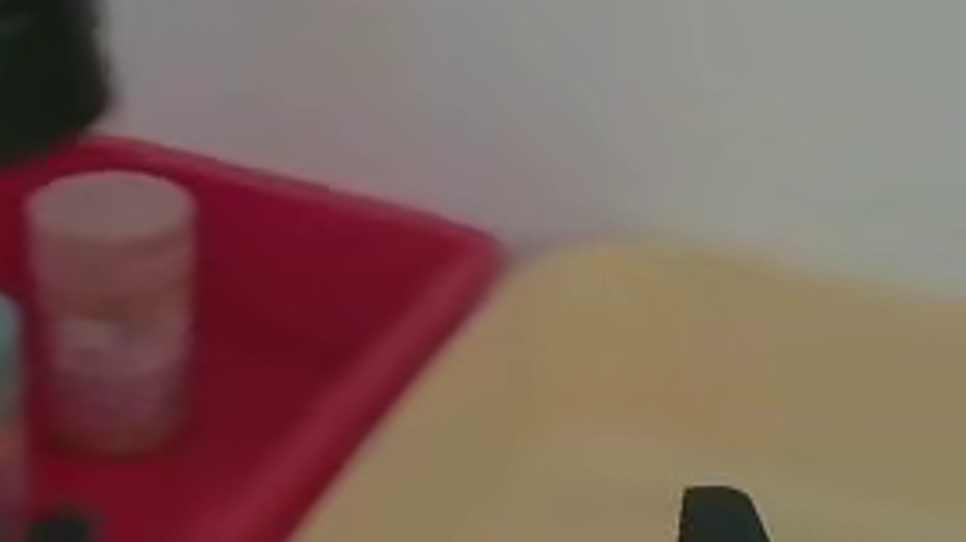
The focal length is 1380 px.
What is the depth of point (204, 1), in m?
0.475
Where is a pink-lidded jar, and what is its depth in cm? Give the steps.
Location: (106, 232)
Edges: (112, 173), (112, 456)
Size in the image = 456 - 173 = 283 px
Physical size ≈ 8.9 cm
Depth = focal length * physical size / size in the image = 1380 * 8.9 / 283 = 43.4 cm
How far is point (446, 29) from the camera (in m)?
0.442
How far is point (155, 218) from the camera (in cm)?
41.2
